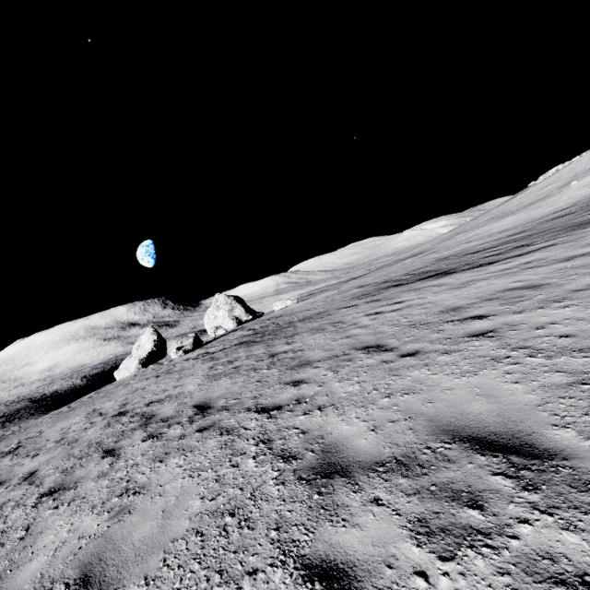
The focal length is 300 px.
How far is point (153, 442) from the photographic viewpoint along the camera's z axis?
578cm

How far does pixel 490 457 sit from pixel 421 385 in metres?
1.65

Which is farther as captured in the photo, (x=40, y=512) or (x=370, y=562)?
(x=40, y=512)

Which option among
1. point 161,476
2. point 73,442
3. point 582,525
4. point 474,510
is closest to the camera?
point 582,525

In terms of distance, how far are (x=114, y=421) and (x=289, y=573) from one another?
8.27m

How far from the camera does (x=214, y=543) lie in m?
2.84

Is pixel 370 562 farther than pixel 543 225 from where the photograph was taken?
No

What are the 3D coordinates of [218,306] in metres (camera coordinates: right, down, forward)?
(-10.89, 1.63, 41.72)

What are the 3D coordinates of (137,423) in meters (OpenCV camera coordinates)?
(-3.99, 3.26, 7.49)

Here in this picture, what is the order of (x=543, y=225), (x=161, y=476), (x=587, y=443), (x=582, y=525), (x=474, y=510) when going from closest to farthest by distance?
1. (x=582, y=525)
2. (x=474, y=510)
3. (x=587, y=443)
4. (x=161, y=476)
5. (x=543, y=225)

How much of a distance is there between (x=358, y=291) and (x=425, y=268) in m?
4.15

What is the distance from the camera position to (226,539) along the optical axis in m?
2.83

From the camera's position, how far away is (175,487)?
3959 mm

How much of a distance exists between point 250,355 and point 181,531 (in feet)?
25.0

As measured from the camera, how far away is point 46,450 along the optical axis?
330 inches

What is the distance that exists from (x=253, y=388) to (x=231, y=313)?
3497 cm

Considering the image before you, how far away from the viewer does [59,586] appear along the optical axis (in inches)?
117

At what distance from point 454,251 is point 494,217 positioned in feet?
54.2

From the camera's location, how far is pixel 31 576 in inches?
129

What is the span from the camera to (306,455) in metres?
3.69

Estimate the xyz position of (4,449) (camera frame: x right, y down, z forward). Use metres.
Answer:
(-11.24, 5.97, 11.40)

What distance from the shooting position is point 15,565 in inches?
140

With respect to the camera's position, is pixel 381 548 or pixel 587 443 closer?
pixel 381 548
